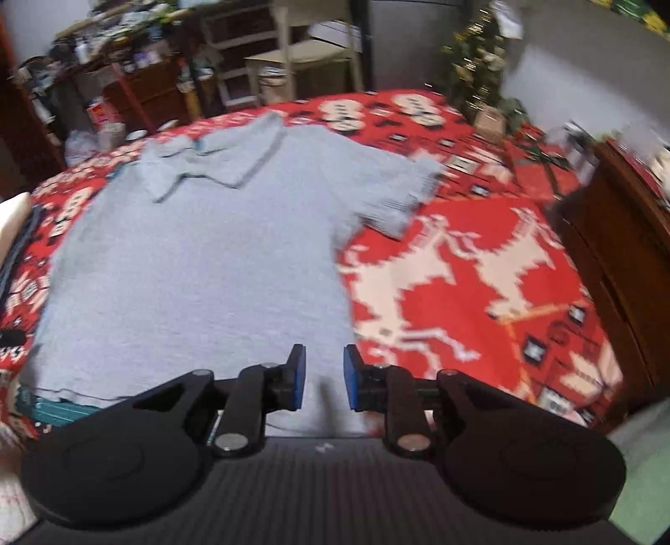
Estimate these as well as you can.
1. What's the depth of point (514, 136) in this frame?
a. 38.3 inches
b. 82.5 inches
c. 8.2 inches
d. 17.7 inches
a.
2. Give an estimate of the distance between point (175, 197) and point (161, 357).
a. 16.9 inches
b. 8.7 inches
b.
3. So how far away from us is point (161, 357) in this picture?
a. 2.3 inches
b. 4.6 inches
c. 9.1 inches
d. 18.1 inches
c.
